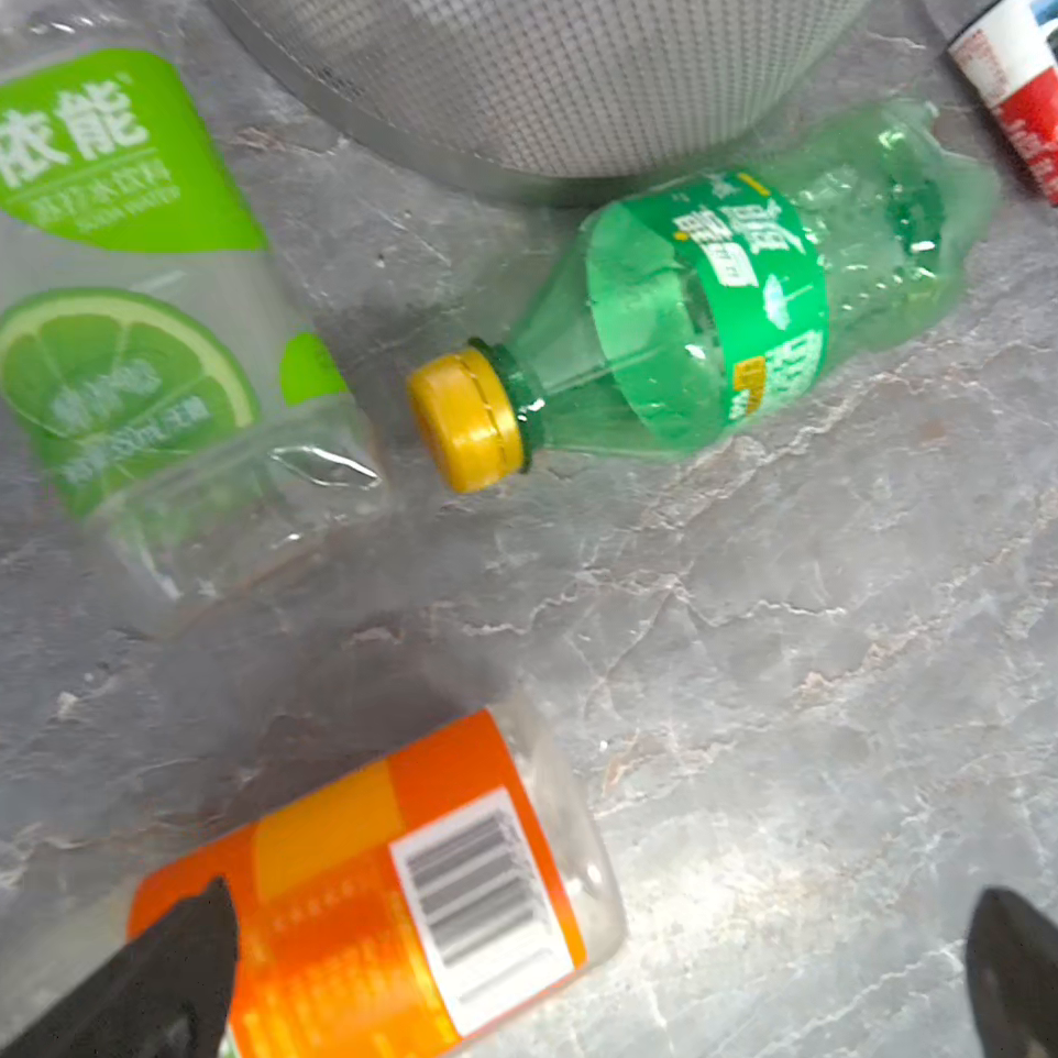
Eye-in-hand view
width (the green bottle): 5.5 cm
